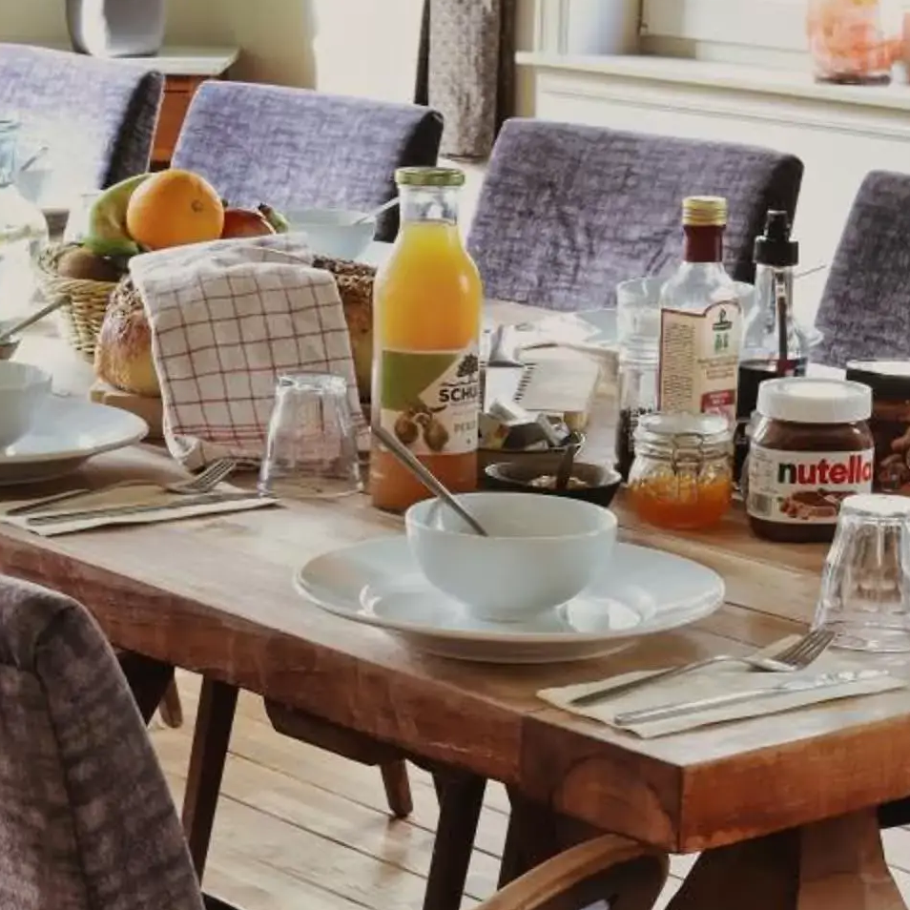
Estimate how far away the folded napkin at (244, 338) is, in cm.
225.6
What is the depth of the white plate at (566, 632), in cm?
176.9
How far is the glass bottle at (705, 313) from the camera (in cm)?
206.4
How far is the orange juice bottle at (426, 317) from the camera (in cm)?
204.5
